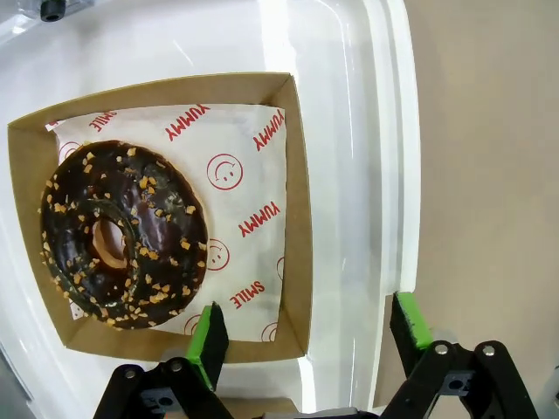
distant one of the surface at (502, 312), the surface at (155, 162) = surface at (502, 312)
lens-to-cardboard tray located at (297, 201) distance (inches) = 5.5
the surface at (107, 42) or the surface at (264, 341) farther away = surface at (264, 341)
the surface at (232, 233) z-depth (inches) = 6.3
